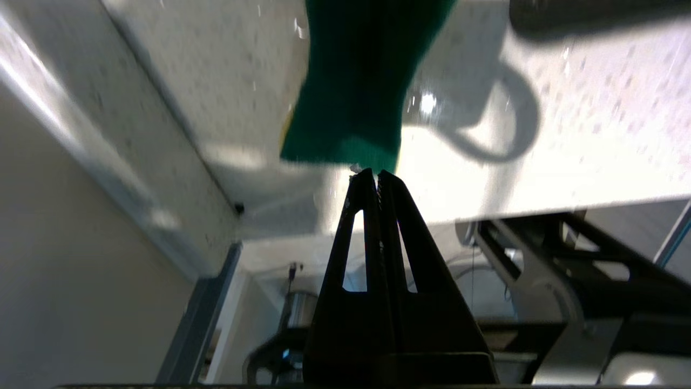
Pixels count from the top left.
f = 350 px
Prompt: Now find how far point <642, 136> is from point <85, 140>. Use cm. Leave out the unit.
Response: 24.5

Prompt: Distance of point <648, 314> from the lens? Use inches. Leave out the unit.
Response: 13.9

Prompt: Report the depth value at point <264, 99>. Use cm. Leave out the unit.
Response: 16.7

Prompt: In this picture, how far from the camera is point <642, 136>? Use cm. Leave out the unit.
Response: 16.6

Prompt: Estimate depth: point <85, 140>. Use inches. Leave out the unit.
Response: 5.3

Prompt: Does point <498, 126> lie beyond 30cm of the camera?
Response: Nope

